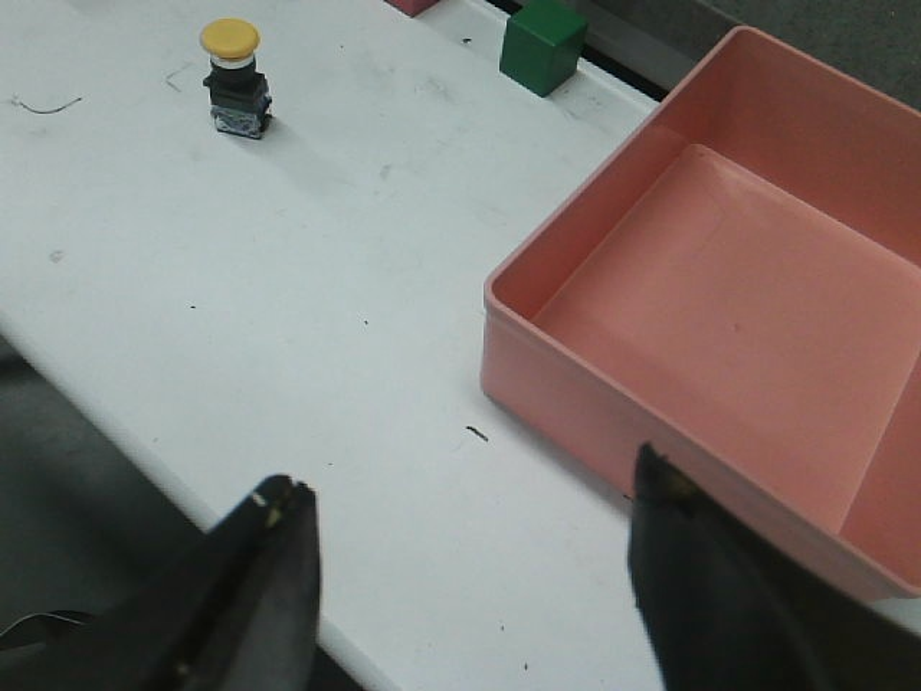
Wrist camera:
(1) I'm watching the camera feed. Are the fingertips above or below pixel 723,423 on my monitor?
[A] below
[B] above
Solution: [A] below
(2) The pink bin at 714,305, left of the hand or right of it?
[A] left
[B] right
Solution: [B] right
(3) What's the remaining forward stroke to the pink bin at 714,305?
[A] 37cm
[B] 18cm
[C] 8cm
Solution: [A] 37cm
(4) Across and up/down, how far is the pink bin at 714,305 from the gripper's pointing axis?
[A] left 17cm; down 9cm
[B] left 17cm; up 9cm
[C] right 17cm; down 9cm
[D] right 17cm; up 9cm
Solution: [C] right 17cm; down 9cm
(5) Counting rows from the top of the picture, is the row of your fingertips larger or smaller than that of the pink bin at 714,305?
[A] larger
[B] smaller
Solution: [A] larger
